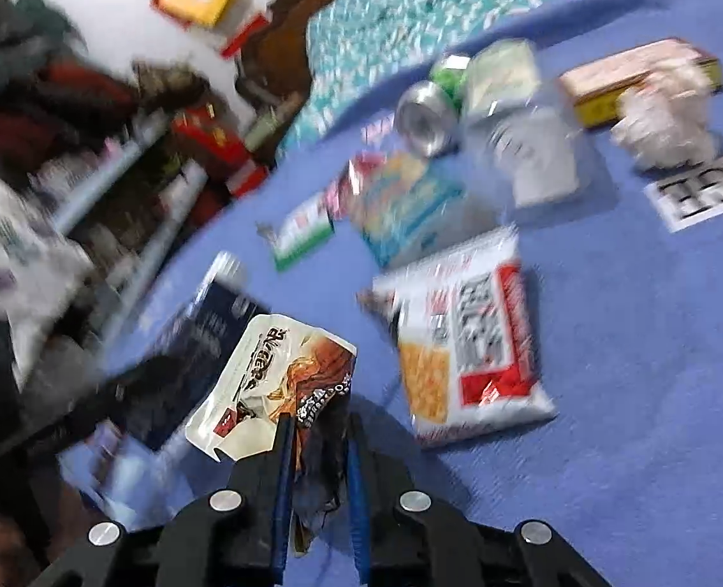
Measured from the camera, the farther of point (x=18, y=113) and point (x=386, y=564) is point (x=18, y=113).
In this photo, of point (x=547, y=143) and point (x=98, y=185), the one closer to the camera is point (x=547, y=143).
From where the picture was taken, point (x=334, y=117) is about 59 cm away.
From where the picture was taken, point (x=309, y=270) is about 33 cm away.
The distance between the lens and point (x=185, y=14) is 164 cm.
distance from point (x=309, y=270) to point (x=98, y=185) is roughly 151 cm
